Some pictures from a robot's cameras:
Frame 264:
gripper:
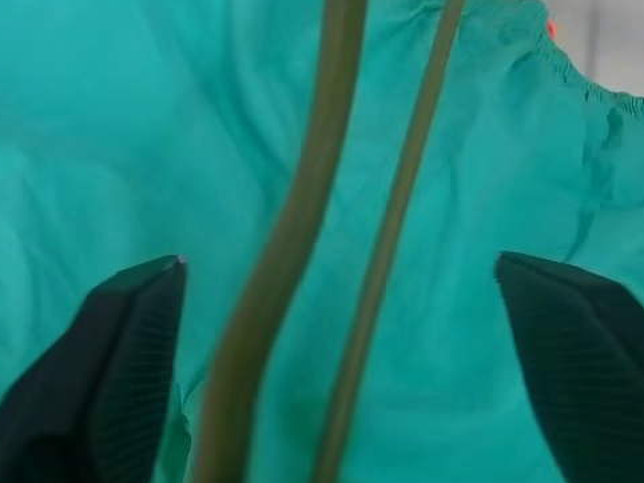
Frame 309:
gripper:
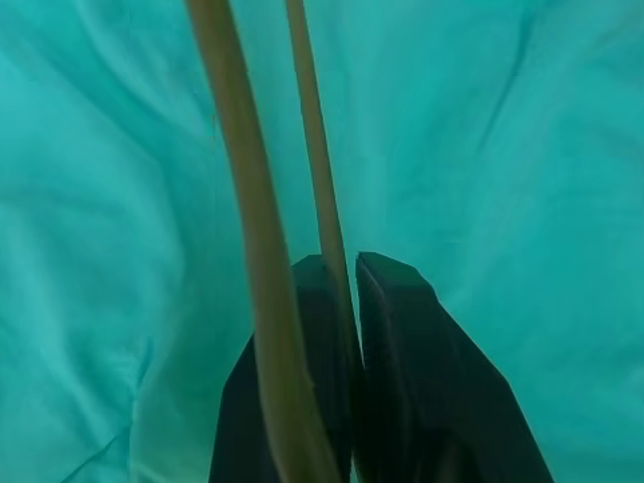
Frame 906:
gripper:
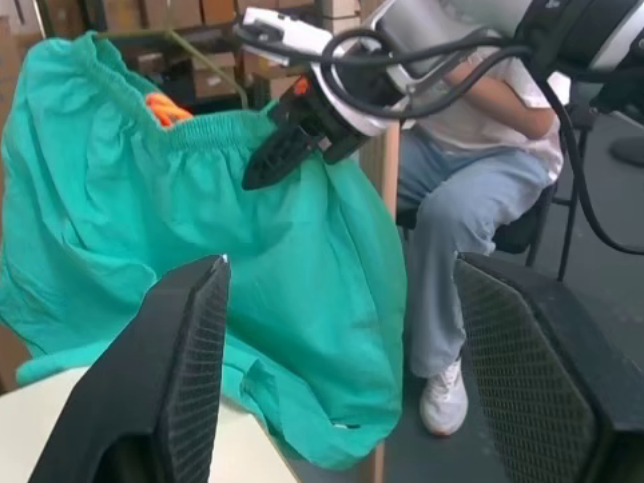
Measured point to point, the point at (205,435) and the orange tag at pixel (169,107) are 372 mm apart.
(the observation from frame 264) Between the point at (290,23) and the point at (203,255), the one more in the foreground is the point at (203,255).
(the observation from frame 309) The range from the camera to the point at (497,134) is 176 mm.
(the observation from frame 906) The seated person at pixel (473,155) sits 1206 mm from the camera.
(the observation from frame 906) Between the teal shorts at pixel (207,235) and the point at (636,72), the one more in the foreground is the point at (636,72).
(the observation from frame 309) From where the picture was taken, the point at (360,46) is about 175 mm away.
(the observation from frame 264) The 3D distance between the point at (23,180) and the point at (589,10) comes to 363 mm.
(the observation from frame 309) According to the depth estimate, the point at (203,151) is 178 mm from the camera.
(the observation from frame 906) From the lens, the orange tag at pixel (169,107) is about 408 mm away.
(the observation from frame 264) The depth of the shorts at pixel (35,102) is 189 mm.
